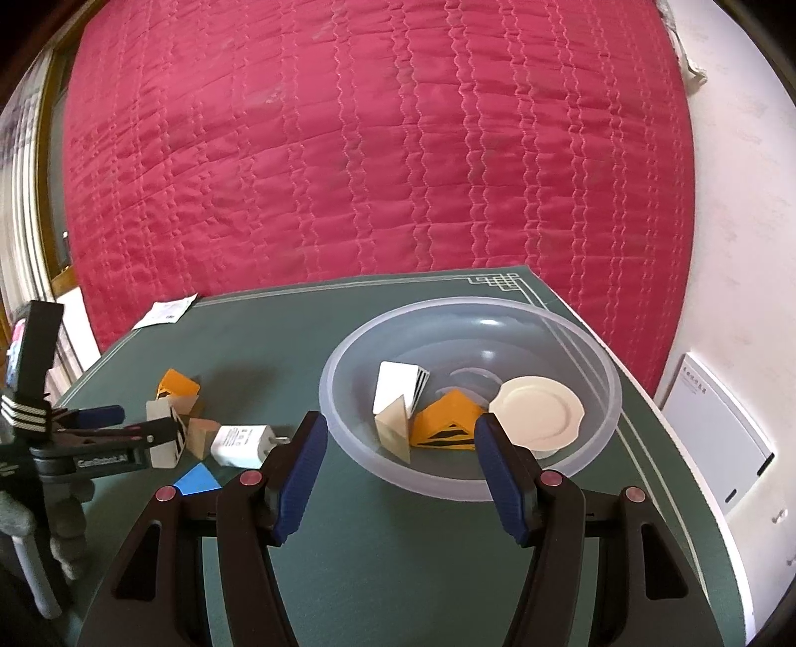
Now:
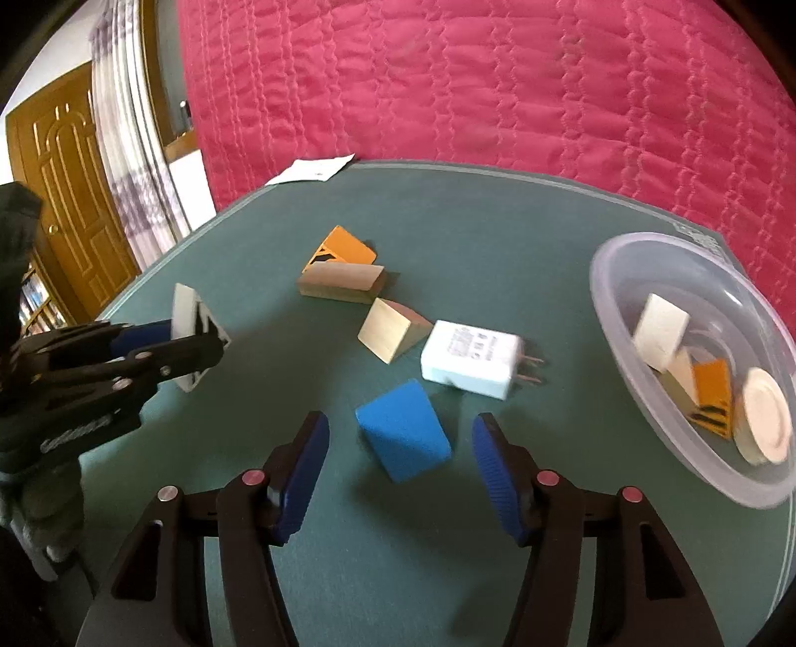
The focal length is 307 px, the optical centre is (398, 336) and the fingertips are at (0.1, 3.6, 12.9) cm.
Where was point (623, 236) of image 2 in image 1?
[369, 323]
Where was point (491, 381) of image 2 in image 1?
[250, 458]
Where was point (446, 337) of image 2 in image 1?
[223, 436]
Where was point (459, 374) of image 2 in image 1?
[233, 458]
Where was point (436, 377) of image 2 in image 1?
[224, 463]
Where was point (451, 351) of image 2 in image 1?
[225, 444]
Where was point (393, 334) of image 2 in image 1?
[200, 441]
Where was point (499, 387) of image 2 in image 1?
[256, 461]
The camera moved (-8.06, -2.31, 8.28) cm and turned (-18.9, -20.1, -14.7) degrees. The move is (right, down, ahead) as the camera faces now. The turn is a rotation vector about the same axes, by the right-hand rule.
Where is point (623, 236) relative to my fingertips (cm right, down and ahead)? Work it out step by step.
Match in image 1: (369, 323)
Lens distortion: too large to triangulate
Depth ≈ 17.6 cm
Right of the camera ≈ 16.9 cm
Down from the camera ≈ -7.5 cm
From the fingertips = (right, down, depth) − fingertips = (16.9, -7.5, 17.6) − (0.1, 3.6, 12.9) = (16.8, -11.1, 4.7) cm
Between the fingers? no
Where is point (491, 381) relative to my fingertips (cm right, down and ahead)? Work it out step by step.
Match in image 1: (250, 458)
Lens distortion: too large to triangulate
Depth ≈ 13.2 cm
Right of the camera ≈ 4.2 cm
Down from the camera ≈ 2.0 cm
From the fingertips = (right, down, depth) − fingertips = (4.2, 2.0, 13.2) − (0.1, 3.6, 12.9) = (4.1, -1.6, 0.3) cm
Between the fingers? maybe
